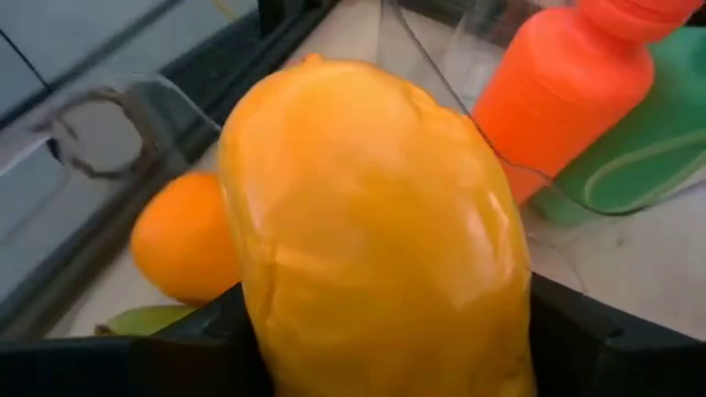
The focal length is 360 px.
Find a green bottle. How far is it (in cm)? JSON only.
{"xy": [645, 159], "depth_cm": 20.1}
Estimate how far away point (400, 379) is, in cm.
6.6
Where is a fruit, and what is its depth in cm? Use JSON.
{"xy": [182, 248], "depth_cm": 14.3}
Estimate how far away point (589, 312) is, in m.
0.067
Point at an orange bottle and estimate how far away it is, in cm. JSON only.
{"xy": [571, 78], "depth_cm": 16.6}
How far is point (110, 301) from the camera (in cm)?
20.7
